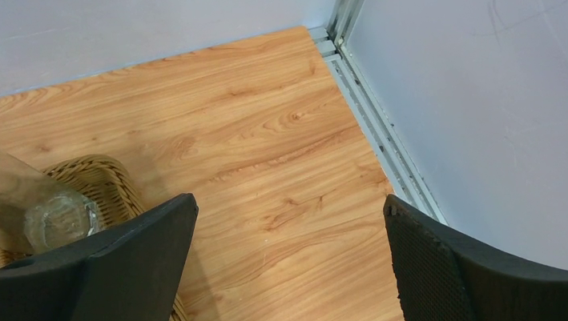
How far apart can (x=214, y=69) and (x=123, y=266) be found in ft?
1.455

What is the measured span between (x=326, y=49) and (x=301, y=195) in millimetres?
267

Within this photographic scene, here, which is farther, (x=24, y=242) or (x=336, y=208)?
(x=336, y=208)

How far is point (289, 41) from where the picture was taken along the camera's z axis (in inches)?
21.24

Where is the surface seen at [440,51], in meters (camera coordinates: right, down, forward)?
(0.193, -0.134, 0.413)

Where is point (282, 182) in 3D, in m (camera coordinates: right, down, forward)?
(-0.001, 0.028, 0.451)

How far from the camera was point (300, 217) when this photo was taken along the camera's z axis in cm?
43.6

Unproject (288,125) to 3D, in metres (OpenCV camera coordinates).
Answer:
(0.007, -0.049, 0.484)

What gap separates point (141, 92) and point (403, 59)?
367mm

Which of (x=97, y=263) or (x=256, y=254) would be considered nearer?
(x=97, y=263)

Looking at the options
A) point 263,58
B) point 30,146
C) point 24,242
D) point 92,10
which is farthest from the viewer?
point 263,58

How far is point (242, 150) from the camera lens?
0.461m

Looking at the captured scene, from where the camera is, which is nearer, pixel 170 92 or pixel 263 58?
pixel 170 92

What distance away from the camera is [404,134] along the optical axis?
21.23 inches

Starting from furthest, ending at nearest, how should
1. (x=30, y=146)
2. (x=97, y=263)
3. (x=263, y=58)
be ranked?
(x=263, y=58) > (x=30, y=146) > (x=97, y=263)

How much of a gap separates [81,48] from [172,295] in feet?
1.361

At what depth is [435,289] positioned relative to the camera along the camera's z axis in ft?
0.289

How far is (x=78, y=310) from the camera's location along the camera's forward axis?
0.076 metres

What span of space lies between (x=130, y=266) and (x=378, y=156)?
44.7 cm

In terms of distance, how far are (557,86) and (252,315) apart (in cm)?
38.3

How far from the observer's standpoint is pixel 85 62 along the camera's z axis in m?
0.453

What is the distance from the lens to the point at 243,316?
0.386m

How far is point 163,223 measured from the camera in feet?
0.392
